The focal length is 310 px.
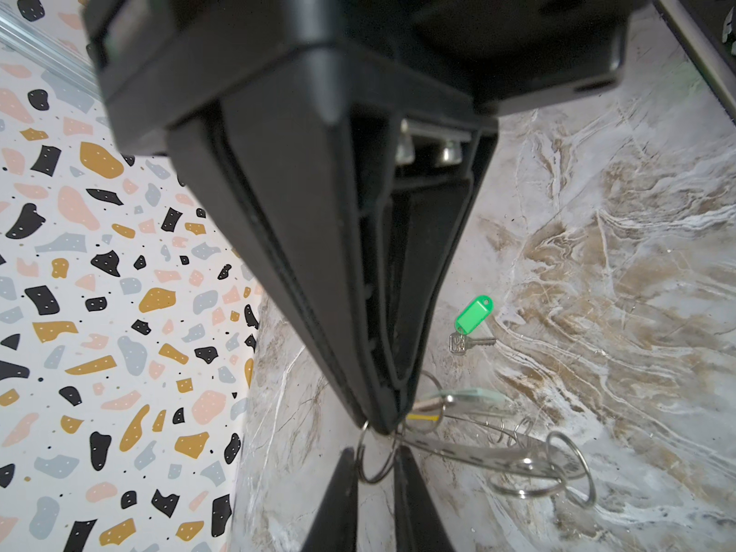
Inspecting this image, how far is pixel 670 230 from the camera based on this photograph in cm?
25.0

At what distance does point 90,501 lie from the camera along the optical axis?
1.412 feet

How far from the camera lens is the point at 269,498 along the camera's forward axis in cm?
46.8

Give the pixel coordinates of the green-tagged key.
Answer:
(473, 318)

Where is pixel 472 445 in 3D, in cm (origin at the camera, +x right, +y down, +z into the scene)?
(10.4, 15.8, 29.7)

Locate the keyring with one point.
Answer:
(463, 449)

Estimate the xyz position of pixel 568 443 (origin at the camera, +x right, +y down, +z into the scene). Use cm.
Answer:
(16.5, 12.9, 24.4)

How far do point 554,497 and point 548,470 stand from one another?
1.8 centimetres

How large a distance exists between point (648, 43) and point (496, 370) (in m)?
0.340

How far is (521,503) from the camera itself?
0.836ft

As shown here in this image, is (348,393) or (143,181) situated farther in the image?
(143,181)

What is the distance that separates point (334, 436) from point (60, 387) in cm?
40.6

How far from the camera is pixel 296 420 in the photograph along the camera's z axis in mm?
485

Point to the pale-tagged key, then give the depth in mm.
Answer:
[477, 394], 310 mm

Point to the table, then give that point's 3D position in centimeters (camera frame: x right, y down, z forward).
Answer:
(654, 286), at (23.2, 0.8, 24.5)

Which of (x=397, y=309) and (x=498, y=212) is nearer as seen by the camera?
(x=397, y=309)

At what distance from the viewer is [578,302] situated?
10.92 inches

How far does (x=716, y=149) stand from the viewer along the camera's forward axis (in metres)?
0.249

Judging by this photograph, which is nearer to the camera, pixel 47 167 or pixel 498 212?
pixel 498 212

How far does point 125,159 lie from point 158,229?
0.448 feet

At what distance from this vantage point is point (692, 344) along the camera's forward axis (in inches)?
8.64
